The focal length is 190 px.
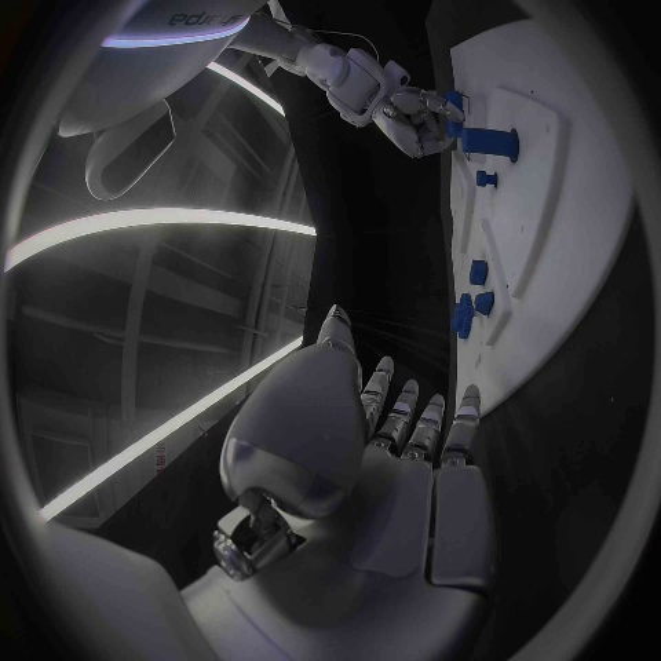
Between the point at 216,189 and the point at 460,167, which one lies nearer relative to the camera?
the point at 460,167

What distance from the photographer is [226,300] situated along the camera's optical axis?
228.8cm

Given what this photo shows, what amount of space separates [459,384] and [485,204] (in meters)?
0.22

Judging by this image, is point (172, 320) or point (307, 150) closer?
point (307, 150)

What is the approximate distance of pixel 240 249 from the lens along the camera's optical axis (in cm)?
228.0

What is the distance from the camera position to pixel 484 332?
17.4cm

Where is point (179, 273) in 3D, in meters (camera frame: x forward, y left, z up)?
(1.685, 1.753, 0.539)

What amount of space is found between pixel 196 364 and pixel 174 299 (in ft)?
2.39

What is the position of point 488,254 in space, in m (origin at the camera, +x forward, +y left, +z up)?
(0.148, -0.161, 0.065)

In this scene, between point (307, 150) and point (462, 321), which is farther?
point (307, 150)

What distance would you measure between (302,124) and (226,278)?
177.6cm

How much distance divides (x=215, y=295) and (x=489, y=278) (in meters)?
2.62

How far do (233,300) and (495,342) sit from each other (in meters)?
2.73

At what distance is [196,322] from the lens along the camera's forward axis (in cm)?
196.8

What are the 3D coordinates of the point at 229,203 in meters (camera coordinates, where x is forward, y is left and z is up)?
(2.096, 1.408, 1.408)

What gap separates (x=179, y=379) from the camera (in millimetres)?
1854

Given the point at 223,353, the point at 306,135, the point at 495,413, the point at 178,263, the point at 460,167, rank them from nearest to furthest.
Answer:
the point at 495,413, the point at 460,167, the point at 306,135, the point at 178,263, the point at 223,353

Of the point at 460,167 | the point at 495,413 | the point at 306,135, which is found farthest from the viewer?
the point at 306,135

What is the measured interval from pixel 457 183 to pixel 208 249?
2504 millimetres

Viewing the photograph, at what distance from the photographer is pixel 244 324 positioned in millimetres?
2491

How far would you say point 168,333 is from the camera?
1680 mm

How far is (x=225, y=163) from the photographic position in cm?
193.7

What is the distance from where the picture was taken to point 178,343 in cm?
179.4
